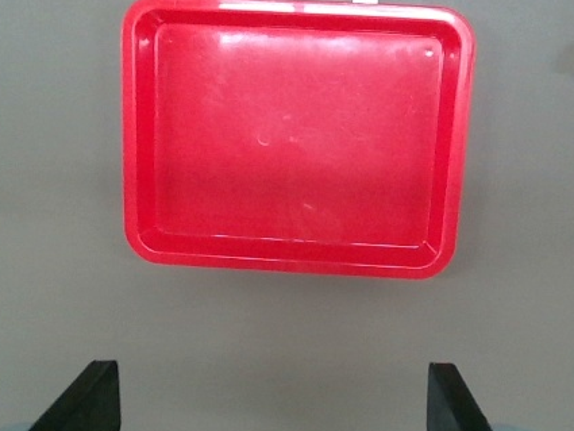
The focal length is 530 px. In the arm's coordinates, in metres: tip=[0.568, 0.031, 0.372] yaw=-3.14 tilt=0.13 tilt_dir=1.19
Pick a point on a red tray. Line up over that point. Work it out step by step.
Red tray: at (296, 129)
Where the gripper would land: (316, 158)
Offset right in the picture ≈ -0.020 m
Offset up in the picture ≈ 0.031 m
Picture right, in the arm's axes = (cos(yaw), sin(yaw)) = (cos(-3.14), sin(-3.14)) = (-1.000, -0.002)
Picture up, in the arm's axes = (-sin(yaw), cos(yaw)) = (0.002, -1.000)
Move = offset right · picture right + offset up · picture up = -0.020 · (-1.000, -0.002) + 0.031 · (0.002, -1.000) = (0.020, -0.031) m
Goal = tip + move = (0.568, 0.031) + (0.020, -0.031) = (0.588, 0.000) m
Distance to move = √(0.020² + (-0.031)²) = 0.037 m
Already lined up (within 0.02 m)? 0.037 ≥ 0.02, so no
